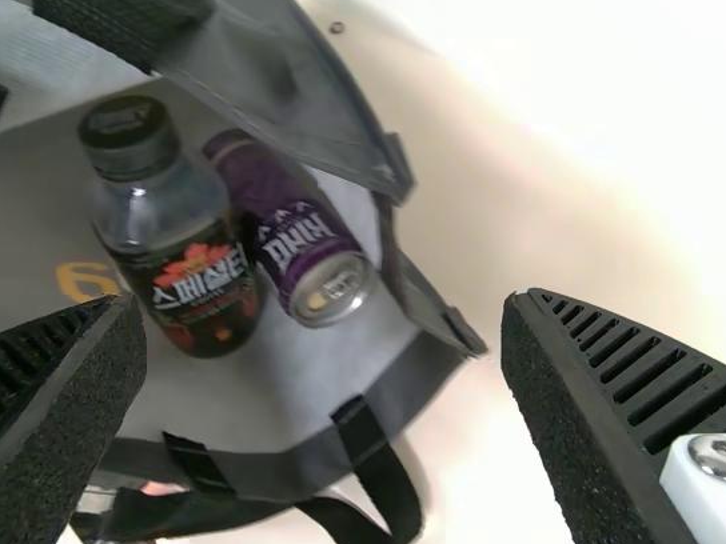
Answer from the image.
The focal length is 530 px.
| sensor-to-surface at (x=635, y=520) distance | 6.0 cm |
| direct distance the surface at (x=635, y=520)–the surface at (x=198, y=288) | 25.0 cm |
| dist the surface at (x=127, y=74) to the surface at (x=519, y=532) | 28.1 cm |
